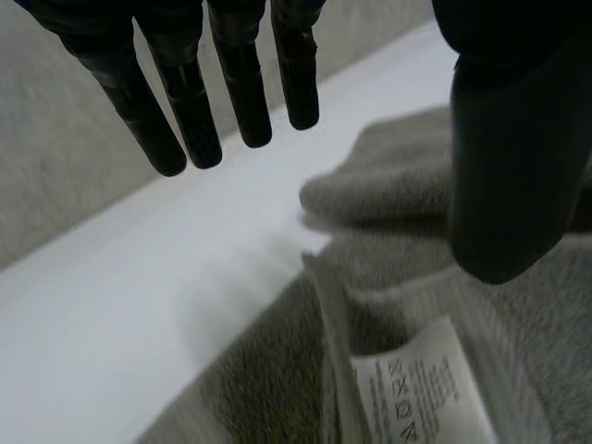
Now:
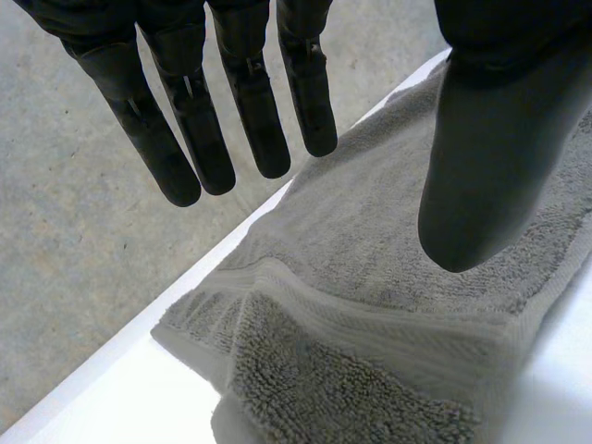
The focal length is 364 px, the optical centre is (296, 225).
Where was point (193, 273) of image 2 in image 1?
[119, 210]
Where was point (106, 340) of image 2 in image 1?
[13, 263]
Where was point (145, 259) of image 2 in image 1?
[67, 184]
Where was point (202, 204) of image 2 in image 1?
hidden
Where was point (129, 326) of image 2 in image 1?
[39, 253]
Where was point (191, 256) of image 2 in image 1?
[121, 189]
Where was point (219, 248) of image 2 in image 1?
[153, 187]
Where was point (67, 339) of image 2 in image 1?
out of view
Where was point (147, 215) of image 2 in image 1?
[74, 137]
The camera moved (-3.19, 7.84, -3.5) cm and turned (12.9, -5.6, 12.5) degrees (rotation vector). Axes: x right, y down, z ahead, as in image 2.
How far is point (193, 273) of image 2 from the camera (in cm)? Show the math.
Same point in image 1: (119, 210)
Lens distortion: small
Corrected for the turn = (119, 210) rotated by (-12.9, 5.6, -12.5) degrees = (167, 326)
Disparity in y = 326 - 273 = 53 px
Pixels from centre = 326 - 225 = 101 px
Depth = (focal length * move down - pixels from centre * move ahead) / disparity = (364 * 7.84 - 101 * (-3.5)) / 53 = (2853.76 - (-353.5)) / 53 = 3207.26 / 53 = 60.5 cm
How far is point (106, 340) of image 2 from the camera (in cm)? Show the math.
Same point in image 1: (13, 263)
Lens distortion: small
Corrected for the turn = (13, 263) rotated by (-12.9, 5.6, -12.5) degrees = (73, 401)
Disparity in y = 401 - 340 = 61 px
Pixels from centre = 401 - 225 = 176 px
Depth = (focal length * move down - pixels from centre * move ahead) / disparity = (364 * 7.84 - 176 * (-3.5)) / 61 = (2853.76 - (-616)) / 61 = 3469.76 / 61 = 56.9 cm
